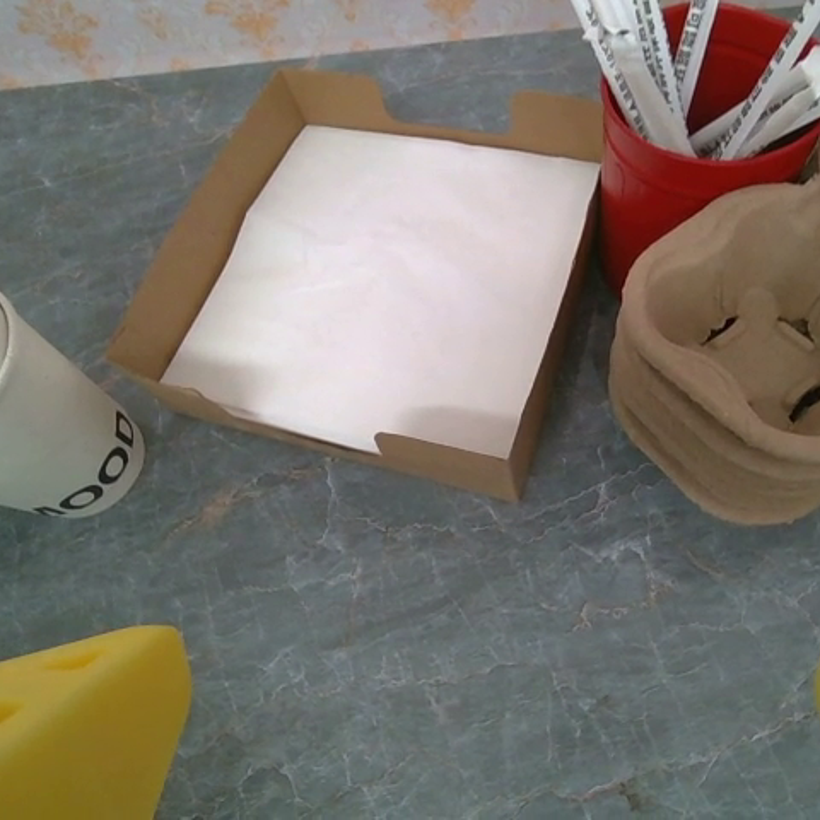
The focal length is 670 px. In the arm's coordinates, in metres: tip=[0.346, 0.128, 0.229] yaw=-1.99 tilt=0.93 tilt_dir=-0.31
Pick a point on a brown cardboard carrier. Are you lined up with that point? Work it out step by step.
Brown cardboard carrier: pixel (796, 320)
Spot straight below the gripper: (568, 711)
Offset right in the image ≈ 0.100 m
Offset up in the image ≈ 0.139 m
Image right, in the arm's axes = (cos(yaw), sin(yaw)) = (cos(-1.99), sin(-1.99)) = (-0.407, -0.913)
Image up, in the arm's axes = (-sin(yaw), cos(yaw)) = (0.913, -0.407)
Move = offset right × image right + offset up × image up = 0.100 × (-0.407, -0.913) + 0.139 × (0.913, -0.407) = (0.086, -0.148) m
Goal = tip + move = (0.346, 0.128) + (0.086, -0.148) = (0.432, -0.020) m
Distance to move = √(0.086² + (-0.148)²) = 0.171 m
Lined up (within 0.02 m)? 0.171 ≥ 0.02, so no
